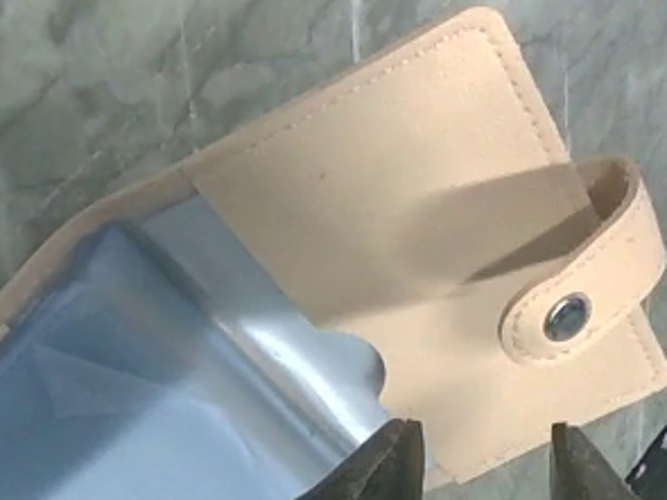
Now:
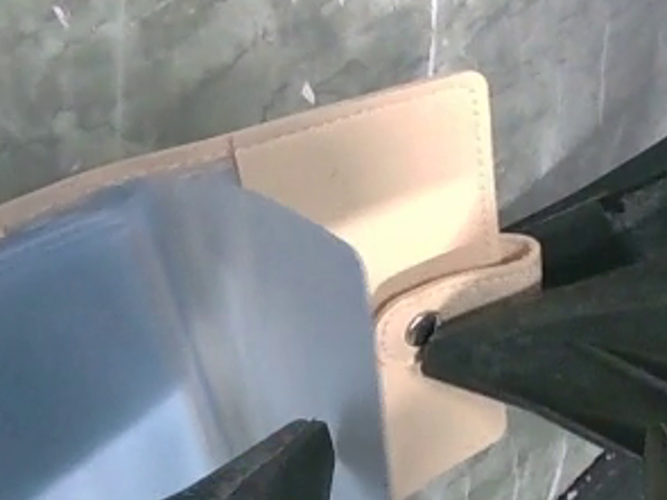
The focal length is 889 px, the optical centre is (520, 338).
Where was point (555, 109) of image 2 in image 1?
hidden
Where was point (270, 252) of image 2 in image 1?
moved
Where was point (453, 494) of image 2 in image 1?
out of view
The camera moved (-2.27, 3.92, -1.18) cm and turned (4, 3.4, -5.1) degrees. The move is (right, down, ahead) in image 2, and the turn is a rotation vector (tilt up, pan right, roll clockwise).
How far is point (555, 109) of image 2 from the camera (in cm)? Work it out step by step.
Same point in image 1: hidden, so can't triangulate
Estimated depth ≈ 25.5 cm
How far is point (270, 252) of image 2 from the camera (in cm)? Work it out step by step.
Same point in image 1: it moved, so can't triangulate
Estimated depth ≈ 14.4 cm
